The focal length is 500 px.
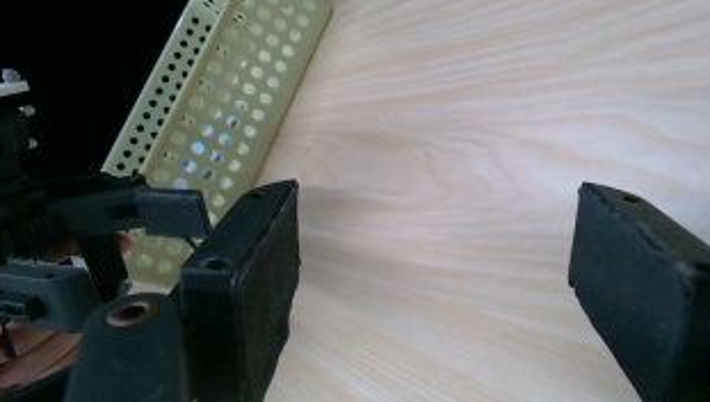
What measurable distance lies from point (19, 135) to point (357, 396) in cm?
21.3

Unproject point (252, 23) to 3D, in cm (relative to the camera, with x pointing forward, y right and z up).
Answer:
(39.4, -8.1, 14.1)

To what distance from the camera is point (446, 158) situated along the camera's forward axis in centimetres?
23.0

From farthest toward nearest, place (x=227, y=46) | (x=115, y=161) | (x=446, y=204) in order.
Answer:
(x=115, y=161)
(x=227, y=46)
(x=446, y=204)

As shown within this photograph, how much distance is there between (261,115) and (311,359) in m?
0.22

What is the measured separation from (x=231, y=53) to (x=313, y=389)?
0.860ft

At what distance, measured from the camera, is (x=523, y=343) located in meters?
0.16

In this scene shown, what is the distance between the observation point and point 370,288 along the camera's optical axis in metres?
0.24

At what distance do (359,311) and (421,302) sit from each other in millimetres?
40

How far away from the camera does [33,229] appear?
0.25 metres

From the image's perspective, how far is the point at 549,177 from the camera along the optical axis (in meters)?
0.18

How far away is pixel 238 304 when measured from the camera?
2.73 inches

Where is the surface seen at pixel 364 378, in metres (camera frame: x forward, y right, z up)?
(0.218, 0.004, -0.076)

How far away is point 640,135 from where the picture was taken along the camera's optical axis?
156 mm

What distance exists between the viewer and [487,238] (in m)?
0.19

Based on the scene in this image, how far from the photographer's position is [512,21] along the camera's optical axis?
0.23 m

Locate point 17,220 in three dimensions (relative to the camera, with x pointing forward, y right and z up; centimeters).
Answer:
(24.8, -16.1, -0.9)

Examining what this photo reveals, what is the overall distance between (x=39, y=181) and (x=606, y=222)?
0.940ft

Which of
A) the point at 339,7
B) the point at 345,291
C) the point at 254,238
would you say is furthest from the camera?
the point at 339,7

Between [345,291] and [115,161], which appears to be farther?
[115,161]

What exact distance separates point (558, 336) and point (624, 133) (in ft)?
0.23

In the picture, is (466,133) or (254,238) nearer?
(254,238)

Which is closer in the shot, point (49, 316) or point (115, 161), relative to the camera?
point (49, 316)
